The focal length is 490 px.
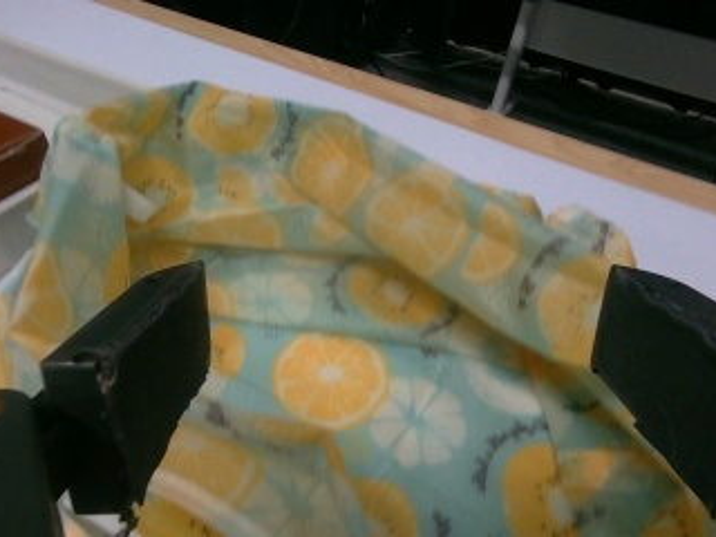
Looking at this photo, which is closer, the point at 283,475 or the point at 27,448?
the point at 27,448

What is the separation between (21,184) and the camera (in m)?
0.231

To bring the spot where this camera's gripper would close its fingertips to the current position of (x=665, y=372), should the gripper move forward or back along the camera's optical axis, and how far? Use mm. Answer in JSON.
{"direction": "back", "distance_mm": 37}

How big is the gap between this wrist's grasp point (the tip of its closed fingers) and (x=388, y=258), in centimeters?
13.8

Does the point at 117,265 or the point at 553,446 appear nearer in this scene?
the point at 117,265

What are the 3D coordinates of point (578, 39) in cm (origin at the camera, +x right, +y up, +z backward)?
(68.8, 71.7, -151.6)

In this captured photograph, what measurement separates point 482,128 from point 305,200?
24.7cm

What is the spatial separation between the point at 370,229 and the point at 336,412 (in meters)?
0.083

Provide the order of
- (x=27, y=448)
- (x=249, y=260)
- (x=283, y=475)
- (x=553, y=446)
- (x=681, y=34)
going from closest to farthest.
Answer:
(x=27, y=448) → (x=283, y=475) → (x=553, y=446) → (x=249, y=260) → (x=681, y=34)

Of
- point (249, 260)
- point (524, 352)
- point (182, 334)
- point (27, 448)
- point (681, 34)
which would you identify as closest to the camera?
point (27, 448)

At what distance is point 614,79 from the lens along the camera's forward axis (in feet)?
6.398

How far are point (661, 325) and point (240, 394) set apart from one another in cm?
16.9

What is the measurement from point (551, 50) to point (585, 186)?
1.466 metres

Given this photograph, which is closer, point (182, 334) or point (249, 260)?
point (182, 334)

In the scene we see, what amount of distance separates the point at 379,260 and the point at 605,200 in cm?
18.6

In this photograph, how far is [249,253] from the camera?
25.7cm

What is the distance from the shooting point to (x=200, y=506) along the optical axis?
155 mm

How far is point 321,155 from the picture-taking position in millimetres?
245

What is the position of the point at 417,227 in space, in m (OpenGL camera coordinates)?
(0.026, 0.018, -0.212)

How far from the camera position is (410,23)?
203.2cm

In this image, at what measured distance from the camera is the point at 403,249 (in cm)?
21.6

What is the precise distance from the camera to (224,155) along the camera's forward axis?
10.05 inches

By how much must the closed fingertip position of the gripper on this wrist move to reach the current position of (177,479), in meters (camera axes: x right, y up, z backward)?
(-0.067, -0.063, -0.046)

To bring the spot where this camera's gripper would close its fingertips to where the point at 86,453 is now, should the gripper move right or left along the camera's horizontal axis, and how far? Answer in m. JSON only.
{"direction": "left", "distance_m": 0.044}

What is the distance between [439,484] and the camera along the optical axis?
0.192 metres

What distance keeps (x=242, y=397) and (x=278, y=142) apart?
0.131 meters

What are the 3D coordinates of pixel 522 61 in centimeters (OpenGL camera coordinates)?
(69.4, 87.5, -205.2)
